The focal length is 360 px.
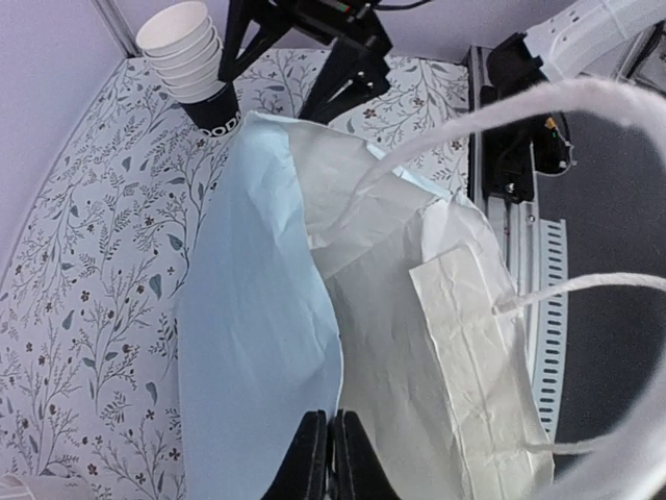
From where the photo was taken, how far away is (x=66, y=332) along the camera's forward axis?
1.283 feet

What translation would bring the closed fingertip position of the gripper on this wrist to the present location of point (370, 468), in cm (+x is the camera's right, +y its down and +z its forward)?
(0.8, -0.5, -2.9)

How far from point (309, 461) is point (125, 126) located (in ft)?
2.089

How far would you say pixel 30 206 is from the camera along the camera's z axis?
19.36 inches

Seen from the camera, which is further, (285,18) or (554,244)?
(554,244)

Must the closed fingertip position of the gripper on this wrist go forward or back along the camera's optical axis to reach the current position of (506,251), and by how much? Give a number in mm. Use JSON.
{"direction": "forward", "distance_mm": 287}

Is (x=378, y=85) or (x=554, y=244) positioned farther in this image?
(x=554, y=244)

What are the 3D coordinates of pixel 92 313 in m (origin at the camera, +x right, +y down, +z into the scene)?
(-0.321, 0.092, 0.399)

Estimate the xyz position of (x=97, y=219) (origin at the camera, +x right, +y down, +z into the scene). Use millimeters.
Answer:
(-351, -39, 457)

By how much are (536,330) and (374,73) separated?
0.312 metres

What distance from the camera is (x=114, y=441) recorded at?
332 mm

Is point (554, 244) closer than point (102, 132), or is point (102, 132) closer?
point (554, 244)

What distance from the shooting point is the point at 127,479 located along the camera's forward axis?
0.312m

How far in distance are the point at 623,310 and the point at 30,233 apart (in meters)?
0.903

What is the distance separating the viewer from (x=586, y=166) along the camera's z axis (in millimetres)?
412

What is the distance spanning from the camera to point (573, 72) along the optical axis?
0.925ft

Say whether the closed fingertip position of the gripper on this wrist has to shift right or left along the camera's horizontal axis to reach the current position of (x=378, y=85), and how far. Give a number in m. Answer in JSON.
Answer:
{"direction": "right", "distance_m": 0.034}

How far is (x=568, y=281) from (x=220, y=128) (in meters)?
0.493

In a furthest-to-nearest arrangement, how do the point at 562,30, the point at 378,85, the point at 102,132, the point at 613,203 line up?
the point at 102,132
the point at 613,203
the point at 562,30
the point at 378,85

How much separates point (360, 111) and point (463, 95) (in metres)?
0.163

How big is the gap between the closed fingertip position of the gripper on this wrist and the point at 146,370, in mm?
361

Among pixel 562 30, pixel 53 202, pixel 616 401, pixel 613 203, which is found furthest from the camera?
pixel 53 202

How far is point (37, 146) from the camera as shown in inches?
19.45

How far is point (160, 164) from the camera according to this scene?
483mm

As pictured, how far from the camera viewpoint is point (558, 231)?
1.251 feet

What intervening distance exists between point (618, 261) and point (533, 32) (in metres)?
0.302

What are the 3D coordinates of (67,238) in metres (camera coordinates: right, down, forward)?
(-0.412, -0.011, 0.452)
